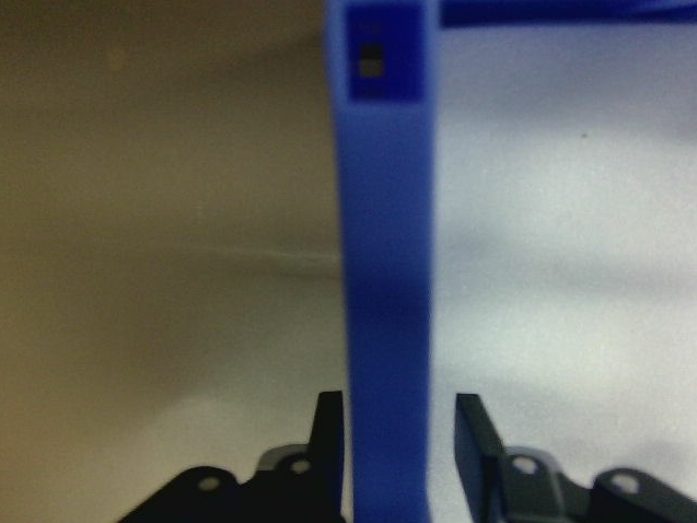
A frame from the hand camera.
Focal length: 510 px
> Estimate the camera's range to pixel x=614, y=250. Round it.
about 19cm
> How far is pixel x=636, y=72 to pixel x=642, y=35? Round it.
about 1cm
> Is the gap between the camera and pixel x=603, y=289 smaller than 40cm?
yes
